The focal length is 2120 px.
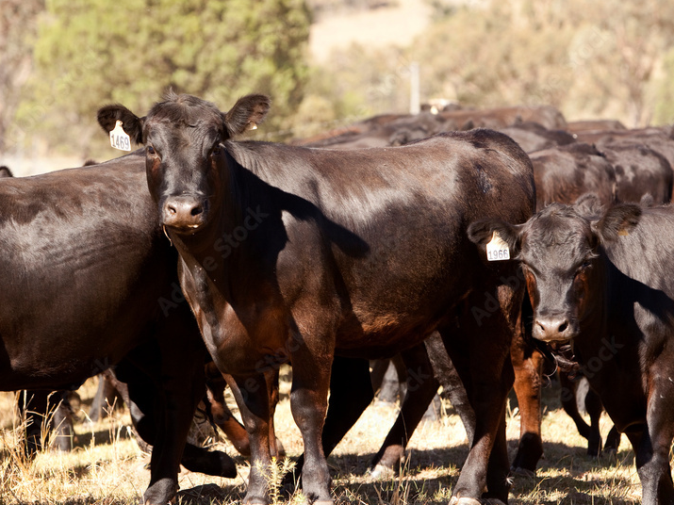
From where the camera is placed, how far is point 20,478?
1474 centimetres

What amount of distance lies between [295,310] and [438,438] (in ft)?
22.9

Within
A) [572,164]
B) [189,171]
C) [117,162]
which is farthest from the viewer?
[572,164]

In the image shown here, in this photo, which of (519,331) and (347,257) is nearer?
(347,257)

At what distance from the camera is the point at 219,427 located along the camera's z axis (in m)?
15.9

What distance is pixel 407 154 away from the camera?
1388 cm

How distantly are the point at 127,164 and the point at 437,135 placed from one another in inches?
96.6

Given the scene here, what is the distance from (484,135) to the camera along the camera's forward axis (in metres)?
14.9

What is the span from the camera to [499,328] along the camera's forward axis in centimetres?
1383

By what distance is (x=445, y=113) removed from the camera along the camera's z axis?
138ft

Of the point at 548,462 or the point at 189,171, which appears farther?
the point at 548,462

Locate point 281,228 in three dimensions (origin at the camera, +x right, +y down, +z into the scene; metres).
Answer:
(-0.32, -0.14, 12.09)

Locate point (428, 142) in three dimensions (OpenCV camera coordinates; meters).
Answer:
(0.63, -0.75, 14.57)

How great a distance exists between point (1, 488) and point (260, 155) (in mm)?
3143

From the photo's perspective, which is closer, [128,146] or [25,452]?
[128,146]

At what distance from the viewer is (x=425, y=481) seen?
1564 centimetres

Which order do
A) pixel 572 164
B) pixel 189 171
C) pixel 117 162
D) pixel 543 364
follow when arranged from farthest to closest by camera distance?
pixel 572 164 > pixel 543 364 > pixel 117 162 > pixel 189 171

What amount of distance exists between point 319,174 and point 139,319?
1459 mm

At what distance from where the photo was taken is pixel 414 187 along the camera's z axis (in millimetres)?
13348

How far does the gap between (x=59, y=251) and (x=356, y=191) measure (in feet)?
6.02

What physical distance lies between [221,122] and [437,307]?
2.39 m

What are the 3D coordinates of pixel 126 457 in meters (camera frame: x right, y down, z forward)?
(-1.73, 1.69, 17.42)

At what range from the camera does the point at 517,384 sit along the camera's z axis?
16149mm
